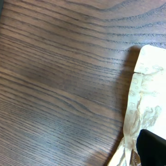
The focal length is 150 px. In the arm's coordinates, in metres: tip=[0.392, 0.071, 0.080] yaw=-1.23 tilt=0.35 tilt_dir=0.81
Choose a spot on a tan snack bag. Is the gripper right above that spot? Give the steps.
Tan snack bag: pixel (159, 92)
Where the gripper would land: (74, 101)
Gap right in the picture ≈ 0.076 m
Gap up in the picture ≈ 0.022 m
Picture right, in the arm's axes = (cos(yaw), sin(yaw)) = (cos(-1.23), sin(-1.23)) = (0.334, -0.942)
Picture up, in the arm's axes = (-sin(yaw), cos(yaw)) = (0.942, 0.334)
Move = gap right × picture right + gap up × picture up = 0.076 × (0.334, -0.942) + 0.022 × (0.942, 0.334) = (0.046, -0.064) m
Goal = tip + move = (0.392, 0.071) + (0.046, -0.064) = (0.438, 0.007) m
Distance to move = √(0.046² + (-0.064)²) = 0.079 m
Lined up (within 0.02 m)? 0.079 ≥ 0.02, so no
